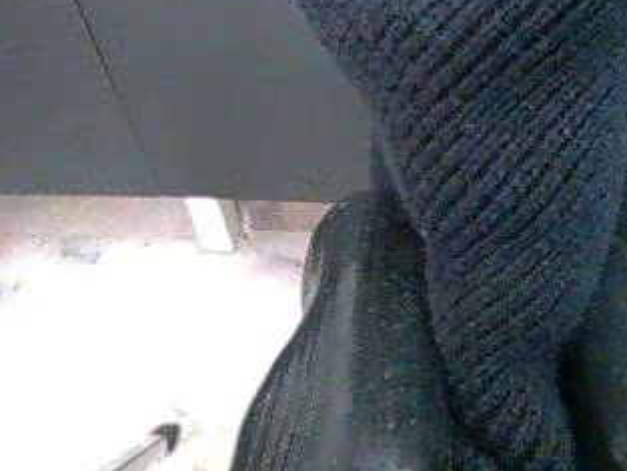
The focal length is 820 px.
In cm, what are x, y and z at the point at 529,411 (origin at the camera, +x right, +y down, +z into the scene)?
(1.6, 1.3, 6.2)

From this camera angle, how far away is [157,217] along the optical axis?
1.046 metres

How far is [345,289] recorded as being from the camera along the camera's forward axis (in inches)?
2.70

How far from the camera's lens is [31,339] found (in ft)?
3.233

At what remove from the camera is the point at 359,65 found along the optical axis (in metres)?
0.063

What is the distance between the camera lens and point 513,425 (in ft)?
0.202

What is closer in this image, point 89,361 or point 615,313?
point 615,313

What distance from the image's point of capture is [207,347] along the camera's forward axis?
937 millimetres

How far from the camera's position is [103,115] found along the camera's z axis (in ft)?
2.352

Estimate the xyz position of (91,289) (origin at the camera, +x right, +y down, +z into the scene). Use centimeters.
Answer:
(-25.6, 6.1, 100.5)

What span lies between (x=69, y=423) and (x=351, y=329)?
91.3 centimetres

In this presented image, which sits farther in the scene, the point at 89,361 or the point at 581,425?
the point at 89,361

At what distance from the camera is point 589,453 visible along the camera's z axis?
60 mm

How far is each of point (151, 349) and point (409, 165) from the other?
3.005 feet

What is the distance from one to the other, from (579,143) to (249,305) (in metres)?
0.909

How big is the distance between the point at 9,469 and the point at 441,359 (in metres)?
0.927

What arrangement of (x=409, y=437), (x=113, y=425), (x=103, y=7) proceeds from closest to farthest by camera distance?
(x=409, y=437), (x=103, y=7), (x=113, y=425)

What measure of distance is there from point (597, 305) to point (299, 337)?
0.082ft

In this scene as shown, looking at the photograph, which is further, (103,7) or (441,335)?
(103,7)

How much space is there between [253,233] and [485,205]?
0.953 meters

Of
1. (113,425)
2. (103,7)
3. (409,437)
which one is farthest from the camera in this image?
(113,425)

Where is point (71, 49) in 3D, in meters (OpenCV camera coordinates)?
(-0.187, -0.146, 0.653)

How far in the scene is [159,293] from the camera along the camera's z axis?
3.236 ft
